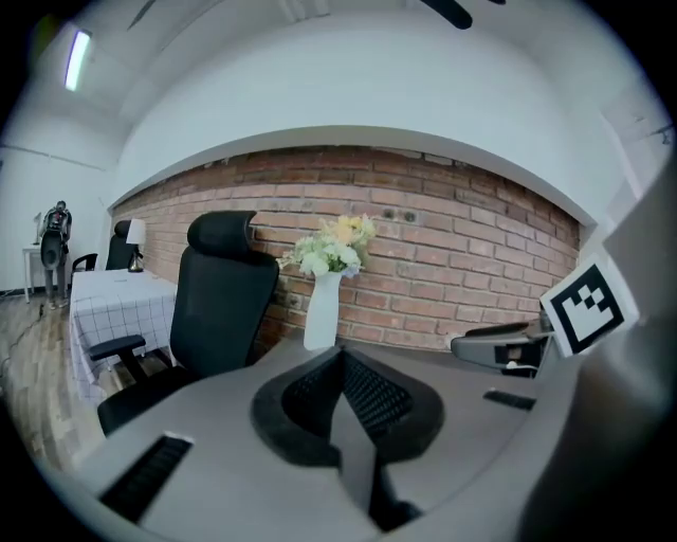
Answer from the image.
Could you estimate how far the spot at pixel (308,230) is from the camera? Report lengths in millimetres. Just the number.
557

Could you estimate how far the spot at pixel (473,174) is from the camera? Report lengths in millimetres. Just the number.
445

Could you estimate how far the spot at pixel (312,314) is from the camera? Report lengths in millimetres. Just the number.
428

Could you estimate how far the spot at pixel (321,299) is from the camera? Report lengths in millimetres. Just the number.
427

